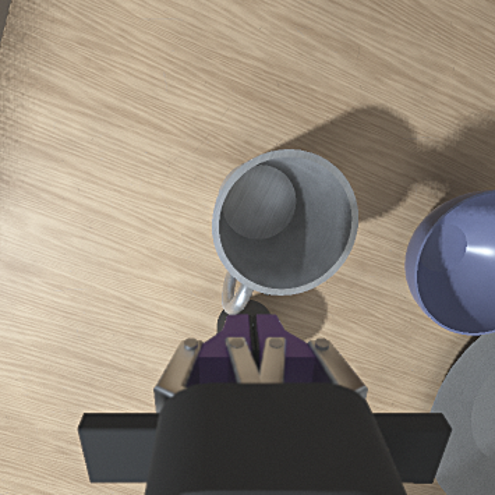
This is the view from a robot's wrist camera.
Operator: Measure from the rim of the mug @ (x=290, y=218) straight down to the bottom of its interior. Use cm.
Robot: 9.9 centimetres.
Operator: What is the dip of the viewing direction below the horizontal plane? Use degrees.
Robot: 74°.
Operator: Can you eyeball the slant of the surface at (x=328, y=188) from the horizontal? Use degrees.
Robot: 85°.
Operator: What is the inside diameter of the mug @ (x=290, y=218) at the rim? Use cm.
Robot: 8.0 centimetres.
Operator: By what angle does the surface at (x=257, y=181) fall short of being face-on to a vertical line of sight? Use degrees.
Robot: 0°.
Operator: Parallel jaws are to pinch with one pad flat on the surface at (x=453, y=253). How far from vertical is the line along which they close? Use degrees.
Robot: 0°.
